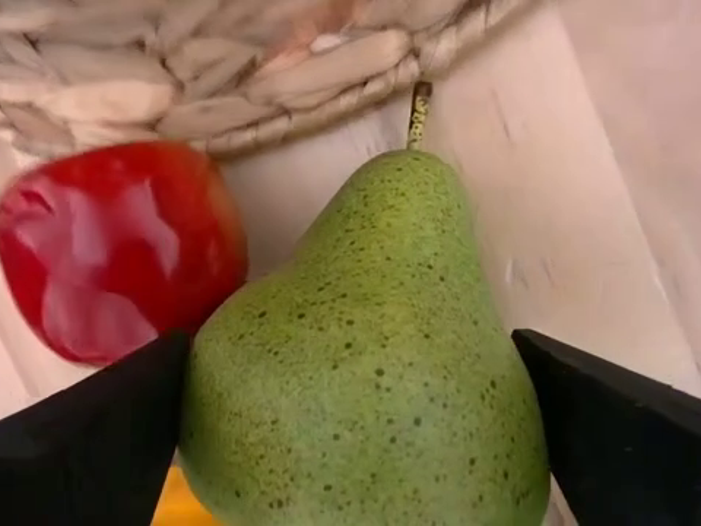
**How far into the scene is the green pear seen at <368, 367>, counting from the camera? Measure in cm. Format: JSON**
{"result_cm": 7.5}

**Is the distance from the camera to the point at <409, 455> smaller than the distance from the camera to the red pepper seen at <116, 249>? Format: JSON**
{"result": true}

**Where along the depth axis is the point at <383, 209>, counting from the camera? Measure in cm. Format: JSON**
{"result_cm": 9.3}

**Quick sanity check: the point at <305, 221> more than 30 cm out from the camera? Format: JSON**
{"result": false}

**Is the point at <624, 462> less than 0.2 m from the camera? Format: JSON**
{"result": true}

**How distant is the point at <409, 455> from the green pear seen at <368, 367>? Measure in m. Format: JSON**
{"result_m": 0.014}

